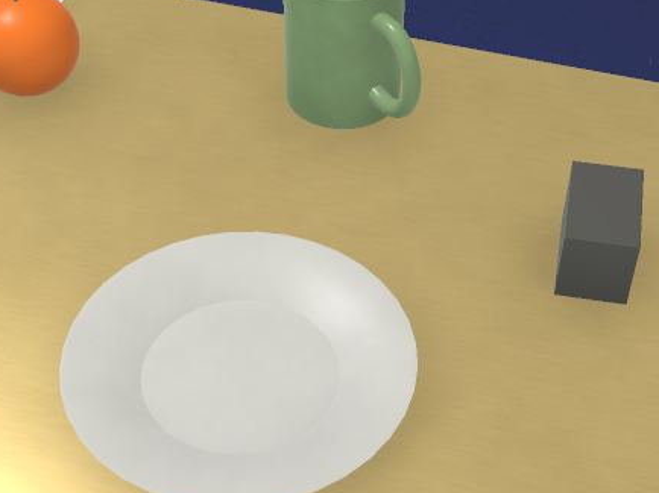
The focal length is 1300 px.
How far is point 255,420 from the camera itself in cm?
58.3

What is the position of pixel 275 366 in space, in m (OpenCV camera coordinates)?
(-0.025, 0.056, 0.606)

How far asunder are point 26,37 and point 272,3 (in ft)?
4.06

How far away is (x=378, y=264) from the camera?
658mm

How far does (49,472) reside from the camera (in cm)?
56.8

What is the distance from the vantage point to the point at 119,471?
0.55 m

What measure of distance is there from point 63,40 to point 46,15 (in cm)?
1.6

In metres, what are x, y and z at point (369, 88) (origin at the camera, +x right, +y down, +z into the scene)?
(0.022, -0.086, 0.716)

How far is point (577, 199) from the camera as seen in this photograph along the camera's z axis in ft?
2.08

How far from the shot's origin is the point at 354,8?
676mm

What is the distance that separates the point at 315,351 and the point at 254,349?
0.03 meters

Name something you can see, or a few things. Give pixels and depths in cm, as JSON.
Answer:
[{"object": "plate", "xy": [239, 369], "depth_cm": 60.4}, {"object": "mug", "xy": [348, 32], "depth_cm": 68.6}, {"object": "block", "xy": [600, 232], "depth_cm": 61.6}]

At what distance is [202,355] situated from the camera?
2.002 feet

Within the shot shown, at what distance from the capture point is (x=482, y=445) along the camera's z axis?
0.58 metres
